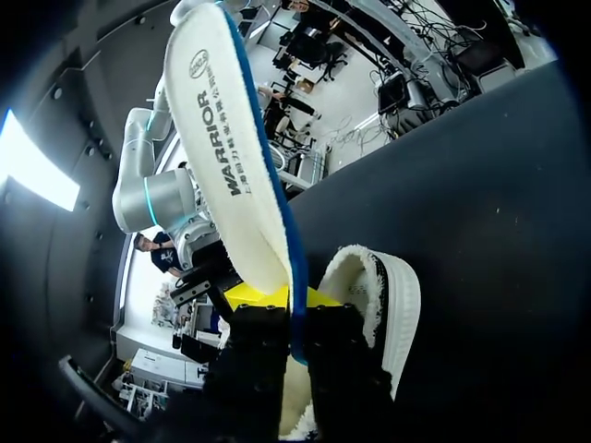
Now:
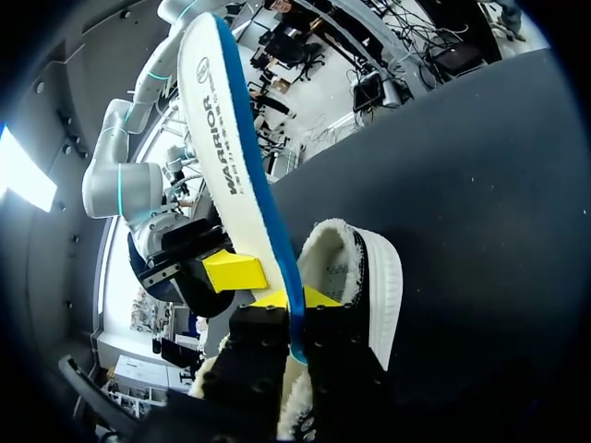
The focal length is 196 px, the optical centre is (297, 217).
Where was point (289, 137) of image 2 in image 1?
[315, 139]
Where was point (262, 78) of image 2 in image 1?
[286, 79]
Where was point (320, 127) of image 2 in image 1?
[346, 128]
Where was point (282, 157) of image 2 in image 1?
[308, 159]
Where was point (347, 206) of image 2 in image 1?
[370, 226]
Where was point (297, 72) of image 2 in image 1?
[320, 72]
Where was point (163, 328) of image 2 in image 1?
[185, 324]
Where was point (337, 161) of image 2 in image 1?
[363, 177]
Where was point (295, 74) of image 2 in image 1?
[318, 74]
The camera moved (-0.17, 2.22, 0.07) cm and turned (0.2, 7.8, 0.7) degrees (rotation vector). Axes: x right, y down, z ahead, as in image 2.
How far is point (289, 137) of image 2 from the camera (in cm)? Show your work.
Same point in image 1: (315, 139)
Lens distortion: small
With the camera's turn undone = (315, 139) rotated by (-0.2, -7.8, -0.7) degrees = (287, 140)
Parallax in y = 140 - 137 = 3 px, too small to triangulate
Depth by eye ≈ 246.1 cm
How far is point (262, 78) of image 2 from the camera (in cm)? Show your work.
Same point in image 1: (286, 79)
Lens distortion: too large to triangulate
Depth by eye ≈ 415.5 cm
